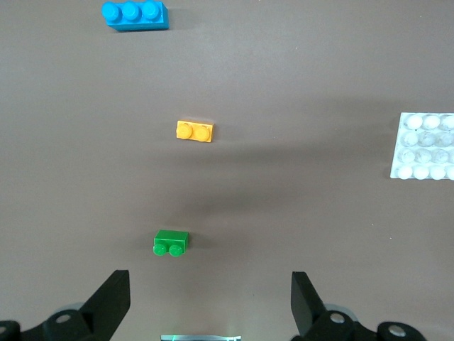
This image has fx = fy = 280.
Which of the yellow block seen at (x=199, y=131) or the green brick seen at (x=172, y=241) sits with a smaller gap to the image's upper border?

the yellow block

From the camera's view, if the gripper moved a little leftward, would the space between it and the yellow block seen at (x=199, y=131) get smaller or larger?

smaller

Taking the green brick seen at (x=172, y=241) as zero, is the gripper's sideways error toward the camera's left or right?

right

